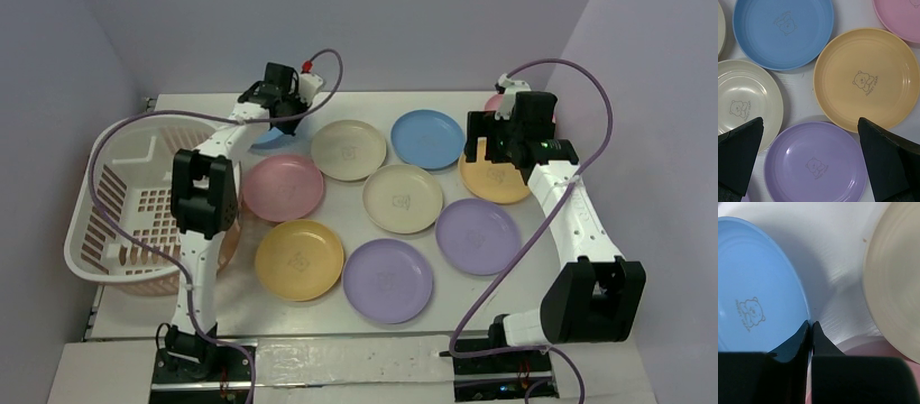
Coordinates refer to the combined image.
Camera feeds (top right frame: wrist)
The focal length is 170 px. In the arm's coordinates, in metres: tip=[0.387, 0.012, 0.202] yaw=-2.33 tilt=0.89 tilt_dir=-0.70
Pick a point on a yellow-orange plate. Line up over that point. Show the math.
Yellow-orange plate: at (867, 80)
Where the gripper would land: (820, 110)
Gap right in the picture ≈ 0.092 m
Gap up in the picture ≈ 0.060 m
Picture right, in the arm's axes = (cos(yaw), sin(yaw)) = (cos(-2.33), sin(-2.33)) = (-0.688, -0.725)
Picture up, in the arm's axes = (-sin(yaw), cos(yaw)) = (0.725, -0.688)
Move = gap right · picture right + gap up · picture up = 0.092 · (-0.688, -0.725) + 0.060 · (0.725, -0.688) = (-0.020, -0.108) m
Goal = tip + move = (0.387, 0.012) + (-0.020, -0.108) = (0.367, -0.096) m
Distance to move = √((-0.020)² + (-0.108)²) = 0.110 m
Already lined up (within 0.02 m)? 0.110 ≥ 0.02, so no
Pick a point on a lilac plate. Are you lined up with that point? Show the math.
Lilac plate: at (816, 164)
Where the gripper would land: (820, 110)
Gap right in the picture ≈ -0.009 m
Gap up in the picture ≈ -0.110 m
Picture right, in the arm's axes = (cos(yaw), sin(yaw)) = (cos(-2.33), sin(-2.33)) = (-0.688, -0.725)
Picture up, in the arm's axes = (-sin(yaw), cos(yaw)) = (0.725, -0.688)
Move = gap right · picture right + gap up · picture up = -0.009 · (-0.688, -0.725) + (-0.110) · (0.725, -0.688) = (-0.074, 0.082) m
Goal = tip + move = (0.387, 0.012) + (-0.074, 0.082) = (0.313, 0.094) m
Distance to move = √((-0.074)² + 0.082²) = 0.110 m
Lined up (within 0.02 m)? 0.110 ≥ 0.02, so no
